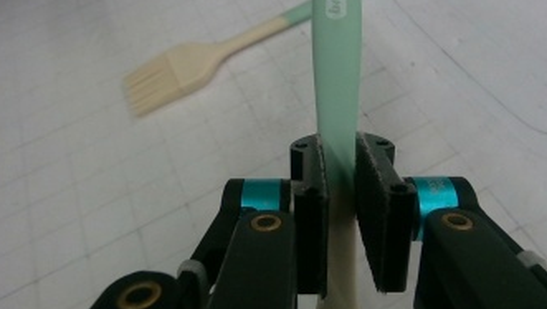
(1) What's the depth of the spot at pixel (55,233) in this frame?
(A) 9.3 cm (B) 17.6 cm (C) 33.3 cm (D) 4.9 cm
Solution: B
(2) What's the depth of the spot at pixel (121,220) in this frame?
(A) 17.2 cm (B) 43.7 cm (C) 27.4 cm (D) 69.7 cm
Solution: A
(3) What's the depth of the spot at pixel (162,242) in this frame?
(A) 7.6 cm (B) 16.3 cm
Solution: B
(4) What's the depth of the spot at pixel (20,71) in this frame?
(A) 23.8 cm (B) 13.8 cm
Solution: A
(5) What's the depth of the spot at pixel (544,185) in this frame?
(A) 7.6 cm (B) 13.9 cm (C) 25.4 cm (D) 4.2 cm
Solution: B
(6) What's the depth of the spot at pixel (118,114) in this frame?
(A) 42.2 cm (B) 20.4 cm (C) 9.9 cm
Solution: B
